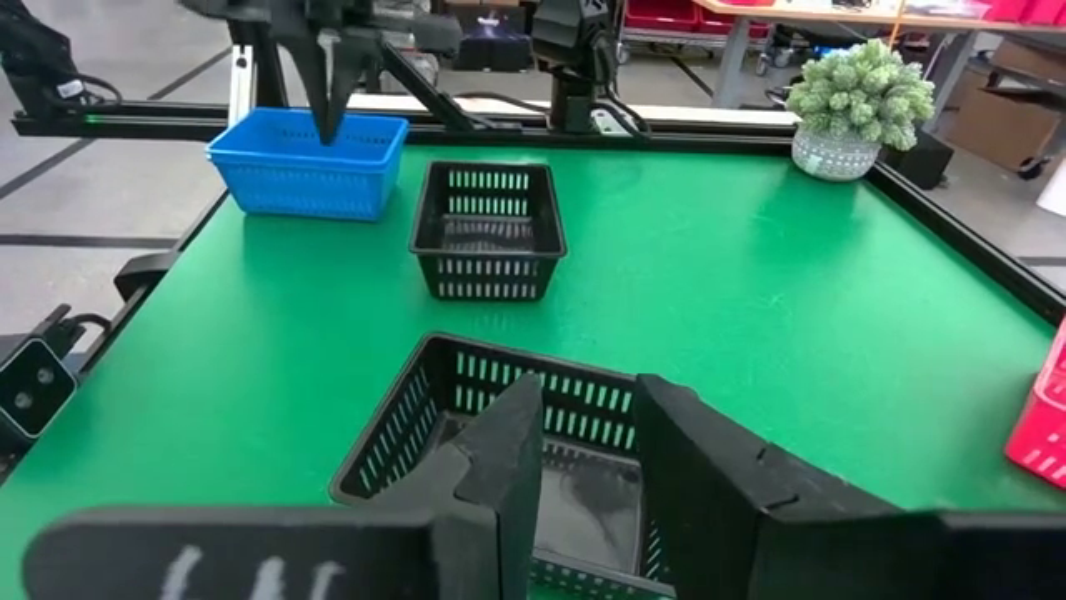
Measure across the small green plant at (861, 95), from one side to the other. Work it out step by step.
True span ~ 10.3 cm
Opposite edges: (854, 133), (873, 40)
Span in pixels = sqrt((873 - 854)**2 + (133 - 40)**2) = 95 px
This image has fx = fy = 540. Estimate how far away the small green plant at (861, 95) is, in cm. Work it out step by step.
Depth = focal length * true span / span in pixels = 540 * 10.3 / 95 = 58.5 cm
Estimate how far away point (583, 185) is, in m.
0.579
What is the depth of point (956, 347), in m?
0.404
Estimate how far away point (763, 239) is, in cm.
51.5
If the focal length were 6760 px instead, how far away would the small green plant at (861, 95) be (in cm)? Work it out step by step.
Depth = focal length * true span / span in pixels = 6760 * 10.3 / 95 = 732.9 cm
